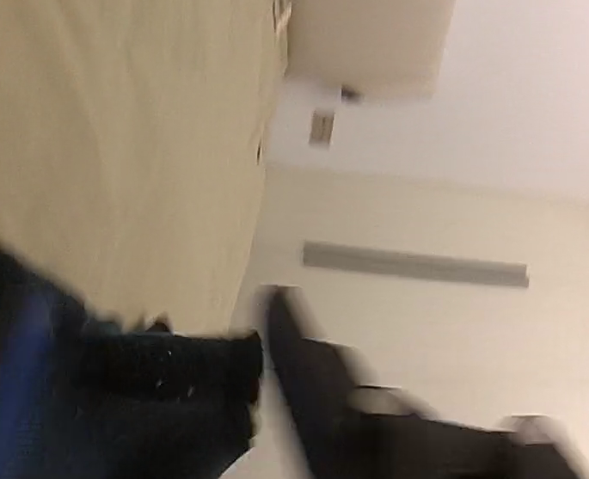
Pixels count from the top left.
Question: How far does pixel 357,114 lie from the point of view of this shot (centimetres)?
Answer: 231.9 centimetres

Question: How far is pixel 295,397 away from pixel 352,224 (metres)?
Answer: 2.401 metres

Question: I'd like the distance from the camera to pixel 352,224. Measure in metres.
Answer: 2.476 metres

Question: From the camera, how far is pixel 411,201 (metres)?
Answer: 2.589 metres

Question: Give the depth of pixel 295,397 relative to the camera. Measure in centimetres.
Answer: 9.1 centimetres

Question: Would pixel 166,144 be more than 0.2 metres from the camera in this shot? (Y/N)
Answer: Y

